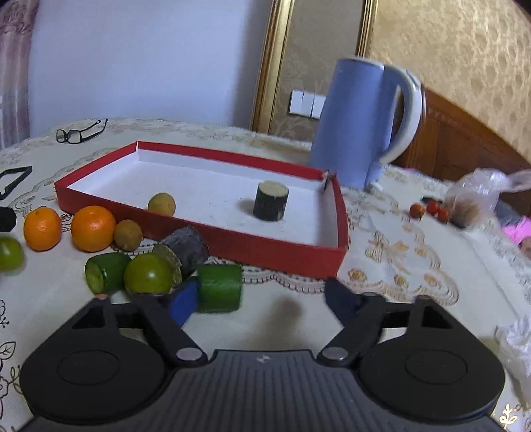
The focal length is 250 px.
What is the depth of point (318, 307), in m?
0.18
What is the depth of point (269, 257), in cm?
19.5
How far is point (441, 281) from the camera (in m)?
0.22
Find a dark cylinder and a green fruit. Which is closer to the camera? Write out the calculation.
Dark cylinder: at (271, 194), depth ≈ 25.4 cm
Green fruit: at (148, 273), depth ≈ 14.2 cm
Compare the depths: 14.2 < 25.4
Answer: green fruit
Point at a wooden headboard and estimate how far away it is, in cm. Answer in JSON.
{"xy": [450, 144], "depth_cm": 90.2}
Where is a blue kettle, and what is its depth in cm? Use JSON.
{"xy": [352, 144], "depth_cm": 38.0}
